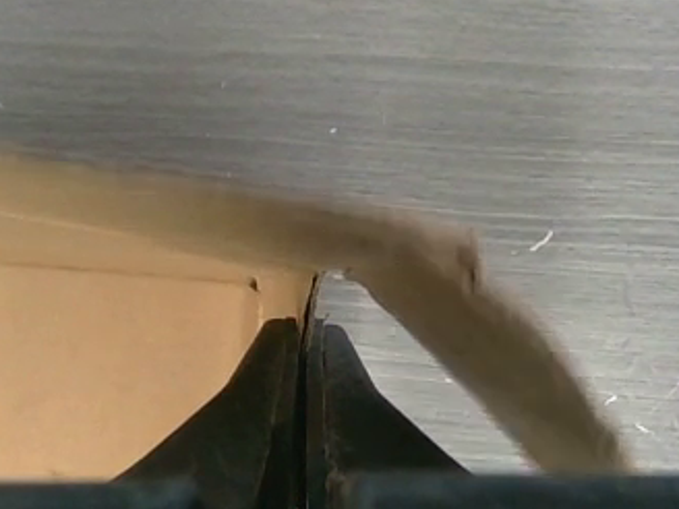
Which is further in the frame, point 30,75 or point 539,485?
point 30,75

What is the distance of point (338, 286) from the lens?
0.356 meters

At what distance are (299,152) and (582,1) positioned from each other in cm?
13.8

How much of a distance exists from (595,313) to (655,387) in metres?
0.040

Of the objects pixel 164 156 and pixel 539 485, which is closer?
pixel 539 485

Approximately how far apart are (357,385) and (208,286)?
250mm

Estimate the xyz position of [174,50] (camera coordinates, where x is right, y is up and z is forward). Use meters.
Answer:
(-0.074, 0.092, 0.362)

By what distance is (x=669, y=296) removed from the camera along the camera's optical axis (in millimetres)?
347

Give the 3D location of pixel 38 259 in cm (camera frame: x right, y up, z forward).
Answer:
(-13.1, -0.2, 34.8)

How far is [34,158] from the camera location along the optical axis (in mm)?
365

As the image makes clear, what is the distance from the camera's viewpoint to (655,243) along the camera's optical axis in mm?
348

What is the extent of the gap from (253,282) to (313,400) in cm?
24.5

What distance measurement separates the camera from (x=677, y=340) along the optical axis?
1.138 ft

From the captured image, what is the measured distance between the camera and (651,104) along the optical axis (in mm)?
348

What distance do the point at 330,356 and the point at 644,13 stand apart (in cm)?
28.8

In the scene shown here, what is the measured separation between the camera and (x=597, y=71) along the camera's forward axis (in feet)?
1.148

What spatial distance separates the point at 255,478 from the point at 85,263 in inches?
11.36

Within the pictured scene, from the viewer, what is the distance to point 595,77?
0.350m

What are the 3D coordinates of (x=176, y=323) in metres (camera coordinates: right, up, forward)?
(-0.070, -0.030, 0.350)

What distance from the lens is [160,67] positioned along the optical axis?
36.2 cm
